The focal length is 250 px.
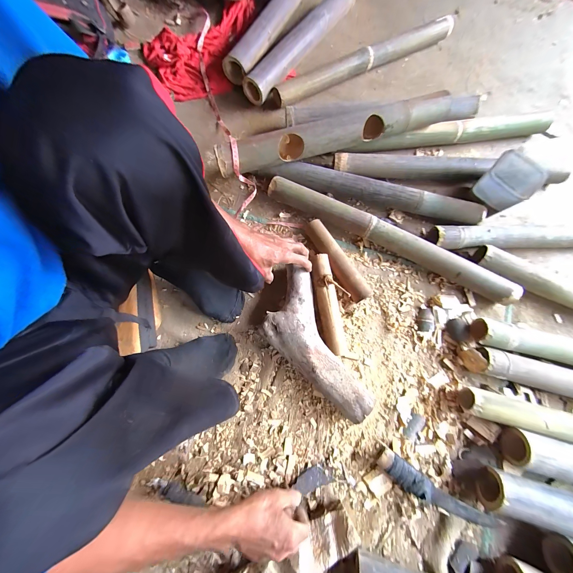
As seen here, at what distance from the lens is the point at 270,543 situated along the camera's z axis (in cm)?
35.9

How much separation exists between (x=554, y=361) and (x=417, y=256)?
1.223 ft

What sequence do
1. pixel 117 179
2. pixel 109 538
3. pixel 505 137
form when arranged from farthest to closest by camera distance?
pixel 505 137 → pixel 109 538 → pixel 117 179

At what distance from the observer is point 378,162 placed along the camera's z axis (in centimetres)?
65.0

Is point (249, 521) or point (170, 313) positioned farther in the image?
point (170, 313)

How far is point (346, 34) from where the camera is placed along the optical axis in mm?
830

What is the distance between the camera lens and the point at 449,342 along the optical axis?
589mm

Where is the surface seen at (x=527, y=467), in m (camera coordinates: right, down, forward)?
(0.471, 0.353, 0.481)

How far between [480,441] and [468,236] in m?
0.46

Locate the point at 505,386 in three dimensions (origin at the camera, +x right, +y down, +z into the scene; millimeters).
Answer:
(499, 229, 563)

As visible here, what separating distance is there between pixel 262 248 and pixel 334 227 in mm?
270

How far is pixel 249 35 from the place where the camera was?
2.415 feet

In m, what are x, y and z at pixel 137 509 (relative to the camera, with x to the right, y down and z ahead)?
(-0.198, 0.297, 0.328)

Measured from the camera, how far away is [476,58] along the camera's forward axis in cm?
74.8

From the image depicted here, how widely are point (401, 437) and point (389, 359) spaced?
0.16 m

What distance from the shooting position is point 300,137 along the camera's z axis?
0.61m

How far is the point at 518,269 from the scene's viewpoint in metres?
0.57

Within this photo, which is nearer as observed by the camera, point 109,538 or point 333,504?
point 109,538

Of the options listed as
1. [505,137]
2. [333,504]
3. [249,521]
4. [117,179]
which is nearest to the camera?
[117,179]

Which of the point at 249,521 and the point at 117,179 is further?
the point at 249,521

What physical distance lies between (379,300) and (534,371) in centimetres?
34.3

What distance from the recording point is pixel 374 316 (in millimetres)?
615

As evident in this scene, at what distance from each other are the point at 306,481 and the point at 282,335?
30.2 cm
